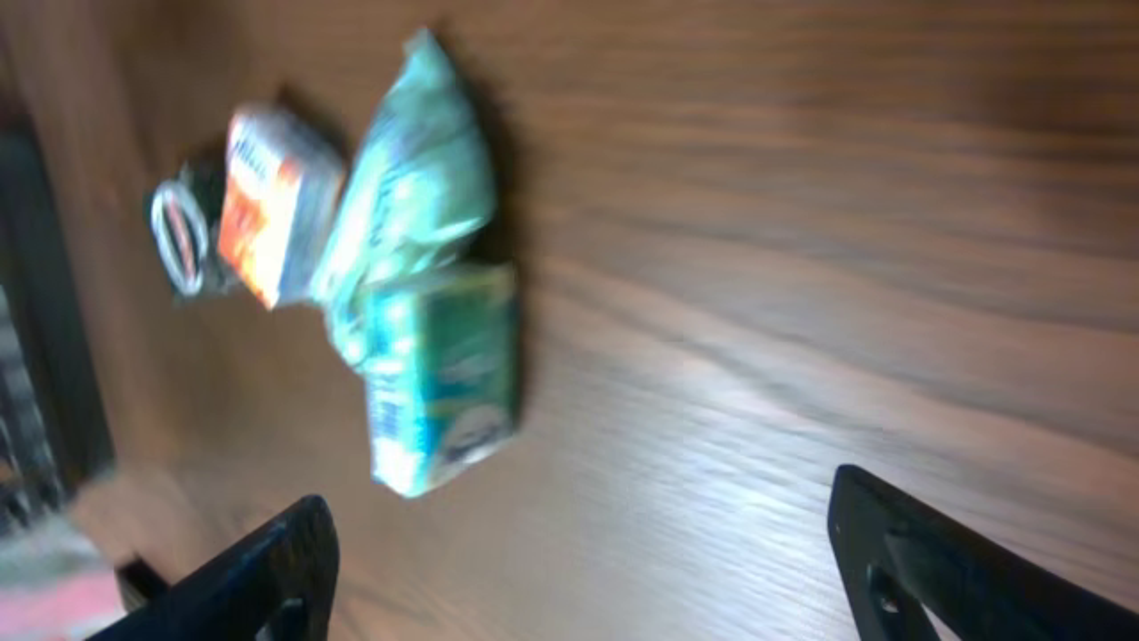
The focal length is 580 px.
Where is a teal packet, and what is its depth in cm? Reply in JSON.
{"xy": [440, 326], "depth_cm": 19.3}
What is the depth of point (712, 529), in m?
0.198
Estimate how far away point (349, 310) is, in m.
0.214
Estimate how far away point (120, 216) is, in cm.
39.6
